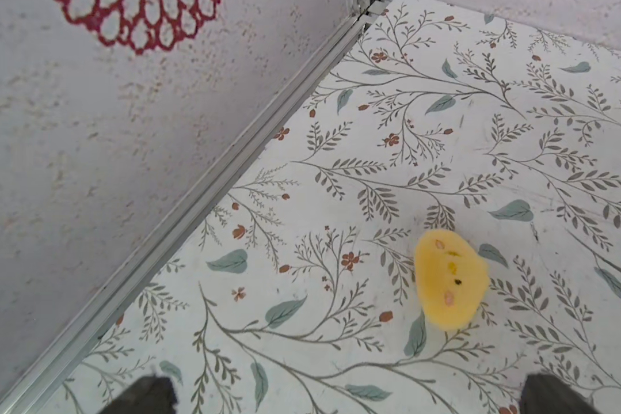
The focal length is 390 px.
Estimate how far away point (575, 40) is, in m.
0.39
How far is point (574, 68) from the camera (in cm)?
36.8
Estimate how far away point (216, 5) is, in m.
0.35
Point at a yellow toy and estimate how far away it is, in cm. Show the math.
Location: (450, 270)
Edges: (415, 283), (487, 274)
Size in pixels = √((487 - 415)² + (283 - 274)²) = 73 px
Physical size ≈ 4.7 cm
Distance from the camera = focal length × physical size / size in pixels = 390 × 4.7 / 73 = 25.1 cm
